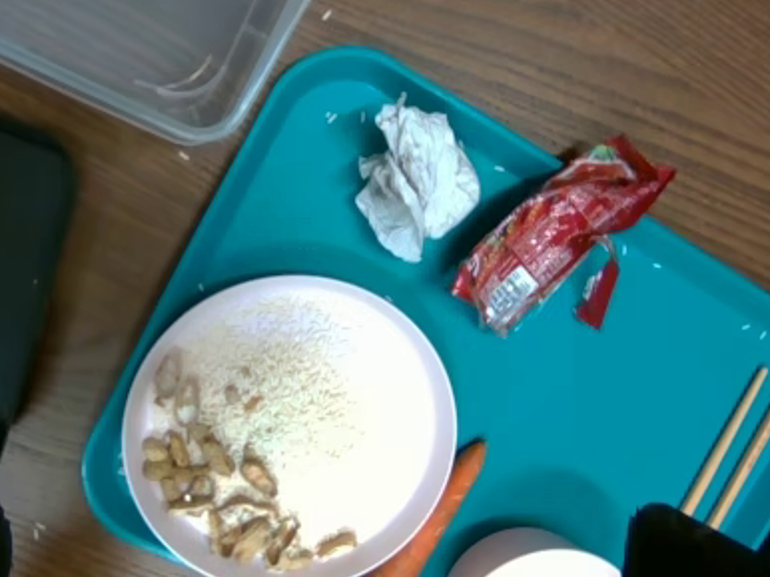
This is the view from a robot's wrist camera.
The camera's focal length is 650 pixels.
Question: how far do I still have to push forward to be even with the teal tray @ (593,406)
Tell me briefly.
Answer: 26.1 cm in the pointing direction.

Question: How far must I translate sideways so my jaws align with the plate @ (364,338)? Answer in a sentence.
Answer: It comes to 2.5 cm right.

Question: How far is the red wrapper @ (593,200) from the end of the gripper fingers? Tell me briefly.
Answer: Close to 31.2 cm.

Question: Is the white bowl @ (403,366) at a distance of less than 10 cm from the tips of the gripper fingers?
Answer: No

